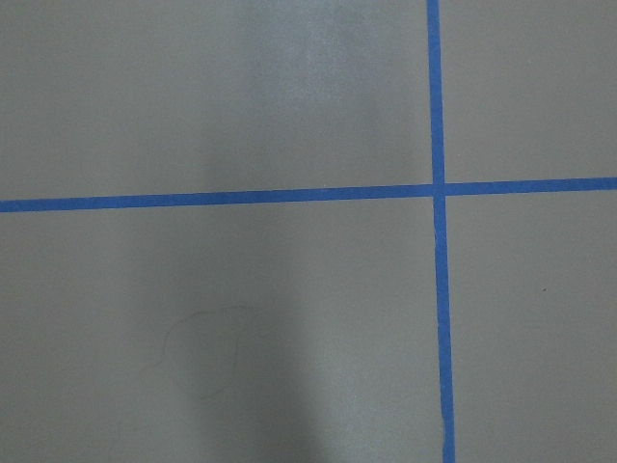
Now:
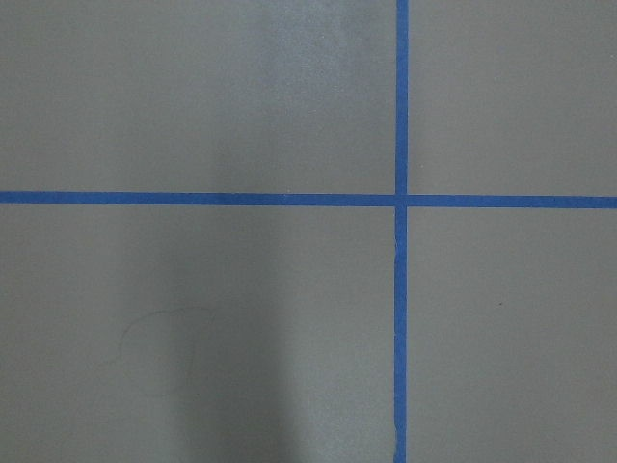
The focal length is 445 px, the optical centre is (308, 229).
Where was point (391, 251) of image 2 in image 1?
[431, 241]
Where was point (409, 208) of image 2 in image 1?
[447, 198]
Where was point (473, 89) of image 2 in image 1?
[507, 73]
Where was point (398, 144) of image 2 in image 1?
[433, 133]
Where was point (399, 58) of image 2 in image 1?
[430, 45]
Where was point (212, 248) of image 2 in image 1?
[250, 246]
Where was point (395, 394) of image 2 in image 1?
[441, 386]
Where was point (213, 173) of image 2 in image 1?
[248, 171]
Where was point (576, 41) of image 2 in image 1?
[611, 19]
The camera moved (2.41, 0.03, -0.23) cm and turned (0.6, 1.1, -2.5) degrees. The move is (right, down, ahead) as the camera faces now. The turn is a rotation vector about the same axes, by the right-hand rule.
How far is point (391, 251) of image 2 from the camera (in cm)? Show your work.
In image 1: (431, 241)
Lens distortion: small
Corrected for the turn = (431, 241) rotated by (-0.6, -1.1, 2.5) degrees = (421, 251)
Parallax in x = 421 - 391 = 30 px
Pixels from centre = 421 - 308 = 113 px
Depth = (focal length × move right - pixels from centre × move ahead) / parallax = (445 × 2.41 - 113 × (-0.23)) / 30 = (1072.45 - (-25.99)) / 30 = 1098.44 / 30 = 36.6 cm
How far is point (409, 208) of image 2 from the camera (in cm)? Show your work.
In image 1: (447, 198)
Lens distortion: small
Corrected for the turn = (447, 198) rotated by (-0.6, -1.1, 2.5) degrees = (439, 209)
Parallax in x = 439 - 409 = 30 px
Pixels from centre = 439 - 308 = 131 px
Depth = (focal length × move right - pixels from centre × move ahead) / parallax = (445 × 2.41 - 131 × (-0.23)) / 30 = (1072.45 - (-30.13)) / 30 = 1102.58 / 30 = 36.8 cm
